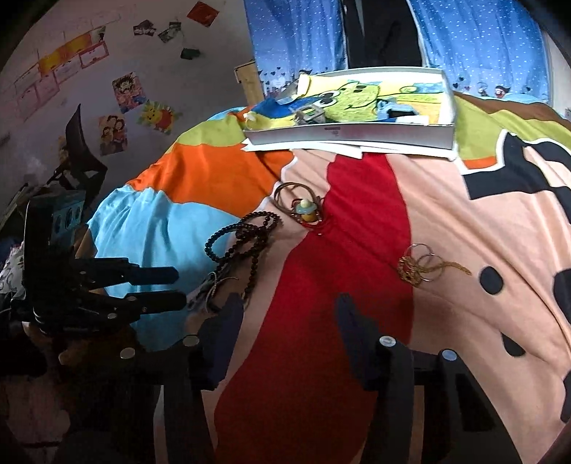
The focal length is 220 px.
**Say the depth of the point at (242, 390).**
12.5 cm

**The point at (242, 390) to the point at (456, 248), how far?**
22.3 cm

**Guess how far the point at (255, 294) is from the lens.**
19.0 cm

